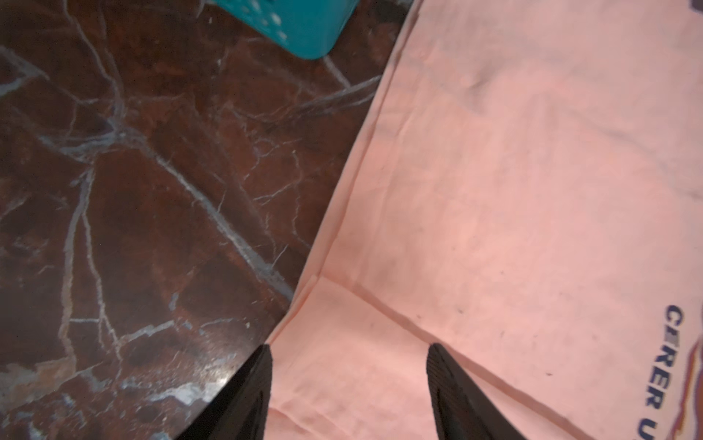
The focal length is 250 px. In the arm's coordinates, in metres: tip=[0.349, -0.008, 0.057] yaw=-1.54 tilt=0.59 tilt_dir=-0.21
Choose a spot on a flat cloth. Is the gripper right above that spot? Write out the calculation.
Flat cloth: at (533, 191)
Spot straight below the gripper: (335, 325)
Error right in the image ≈ 0.127 m
Error up in the image ≈ 0.073 m
Image right, in the arm's axes = (cos(yaw), sin(yaw)) = (cos(-1.54), sin(-1.54)) = (0.031, -1.000)
Image up, in the arm's axes = (-sin(yaw), cos(yaw)) = (1.000, 0.031)
Move = error right × image right + error up × image up = 0.127 × (0.031, -1.000) + 0.073 × (1.000, 0.031) = (0.077, -0.125) m
New position = tip + move = (0.349, -0.008) + (0.077, -0.125) = (0.426, -0.133) m
Distance to move = √(0.077² + (-0.125)²) = 0.147 m
Lined up (within 0.02 m)? 0.147 ≥ 0.02, so no
